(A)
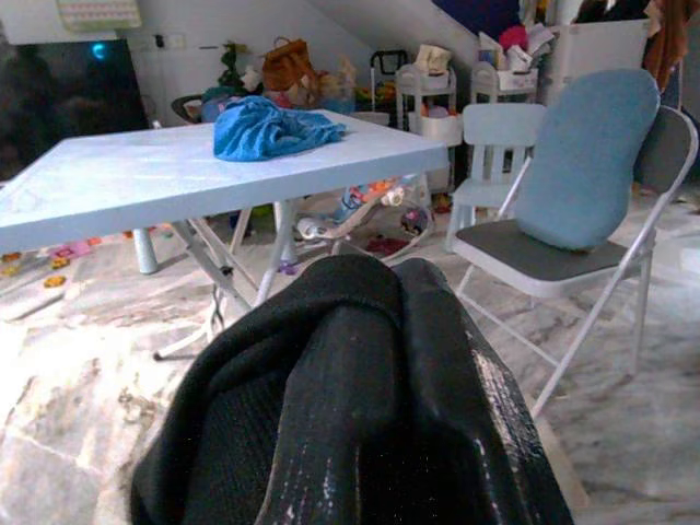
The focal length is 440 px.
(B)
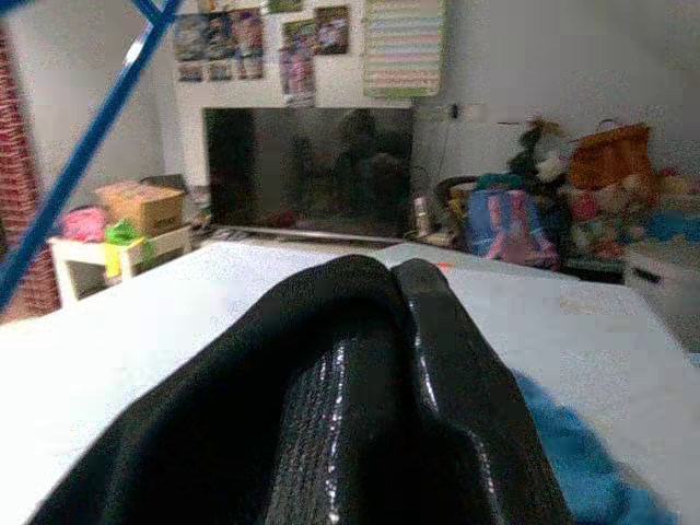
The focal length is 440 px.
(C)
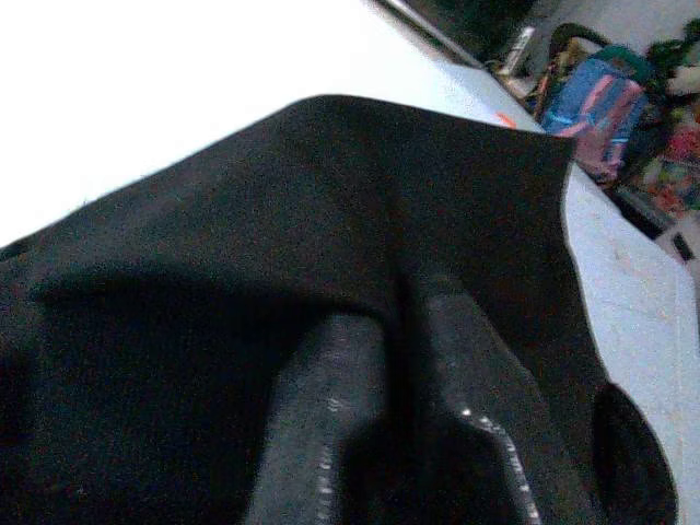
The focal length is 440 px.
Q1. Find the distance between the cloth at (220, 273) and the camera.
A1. 71 mm

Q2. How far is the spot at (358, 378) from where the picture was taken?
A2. 60 mm

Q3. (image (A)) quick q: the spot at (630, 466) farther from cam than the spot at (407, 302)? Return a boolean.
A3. True

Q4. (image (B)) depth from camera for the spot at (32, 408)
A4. 391 mm

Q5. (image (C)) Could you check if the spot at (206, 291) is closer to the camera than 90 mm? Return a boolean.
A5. True

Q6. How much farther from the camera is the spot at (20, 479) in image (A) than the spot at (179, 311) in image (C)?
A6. 972 mm

